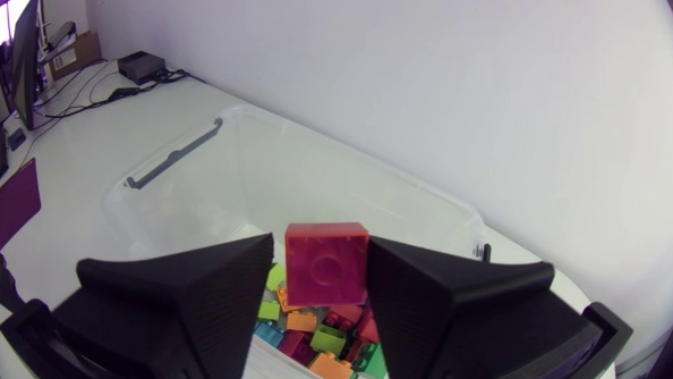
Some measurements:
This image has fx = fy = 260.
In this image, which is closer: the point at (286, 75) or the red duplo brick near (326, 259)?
the red duplo brick near (326, 259)
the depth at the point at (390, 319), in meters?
~0.084 meters
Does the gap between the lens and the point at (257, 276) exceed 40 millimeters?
yep
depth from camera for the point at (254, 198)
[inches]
~12.6 inches
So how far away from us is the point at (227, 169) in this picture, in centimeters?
~27.9 centimeters
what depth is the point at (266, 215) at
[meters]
~0.332 meters
